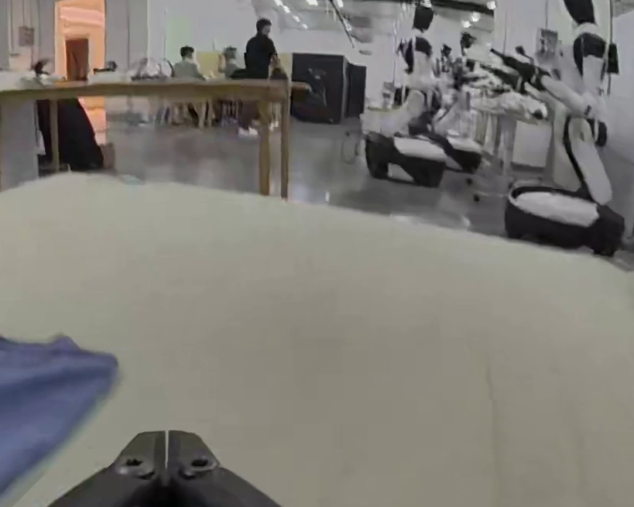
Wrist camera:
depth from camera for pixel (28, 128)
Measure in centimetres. Approx. 224.7 centimetres
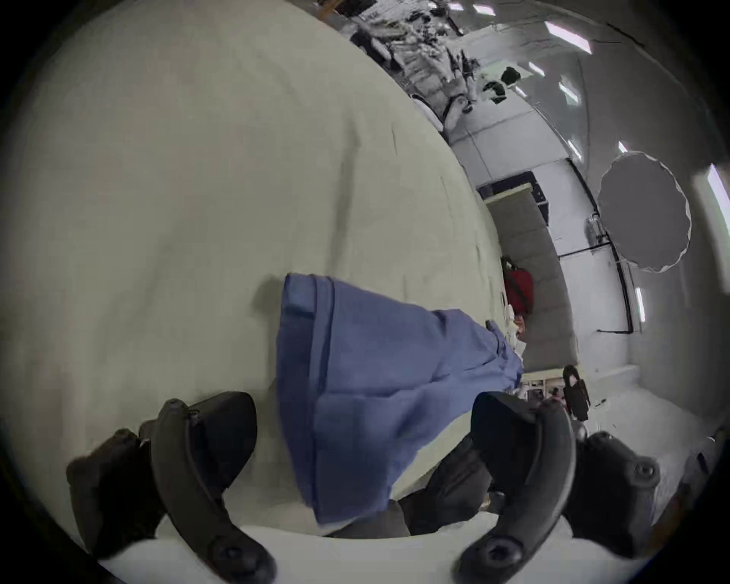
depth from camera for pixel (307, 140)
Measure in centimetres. Approx. 16.1 centimetres
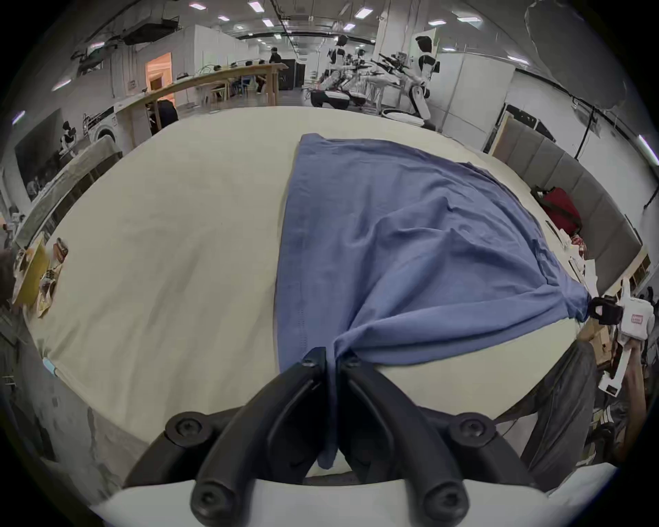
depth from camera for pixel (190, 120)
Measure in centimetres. Approx. 62.1 centimetres
